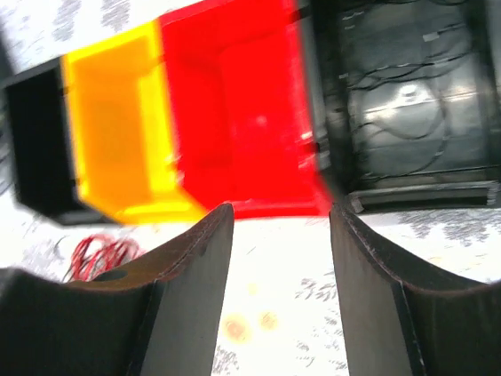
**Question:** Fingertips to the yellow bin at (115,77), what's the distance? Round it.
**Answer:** About 31 centimetres

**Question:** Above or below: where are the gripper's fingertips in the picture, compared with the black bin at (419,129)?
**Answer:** Below

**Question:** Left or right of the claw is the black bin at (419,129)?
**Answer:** Right

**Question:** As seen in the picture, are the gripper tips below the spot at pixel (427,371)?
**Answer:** No

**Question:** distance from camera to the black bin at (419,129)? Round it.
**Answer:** About 28 centimetres

